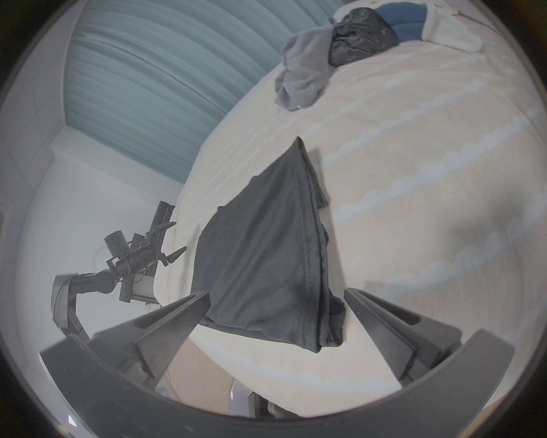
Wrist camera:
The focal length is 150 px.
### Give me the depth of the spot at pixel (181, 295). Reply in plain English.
The spot at pixel (181, 295) lies at roughly 358 mm from the camera.

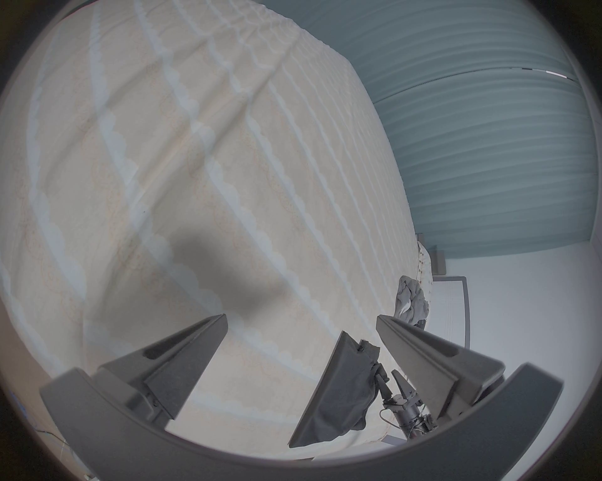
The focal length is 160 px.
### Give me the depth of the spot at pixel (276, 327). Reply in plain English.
The spot at pixel (276, 327) lies at roughly 165 mm from the camera.

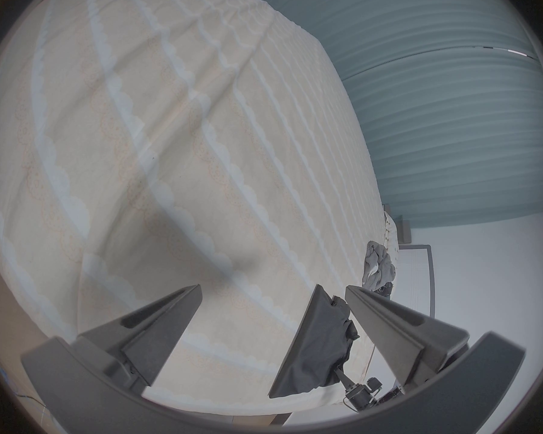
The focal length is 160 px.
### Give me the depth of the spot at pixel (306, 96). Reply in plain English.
The spot at pixel (306, 96) lies at roughly 325 mm from the camera.

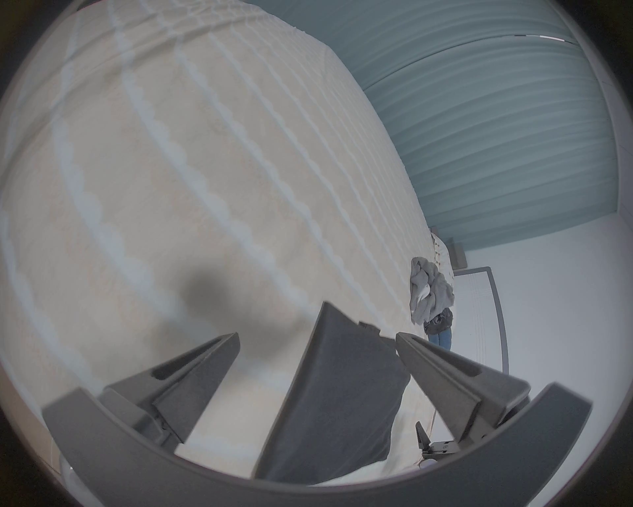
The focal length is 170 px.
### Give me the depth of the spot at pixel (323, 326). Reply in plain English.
The spot at pixel (323, 326) lies at roughly 172 mm from the camera.

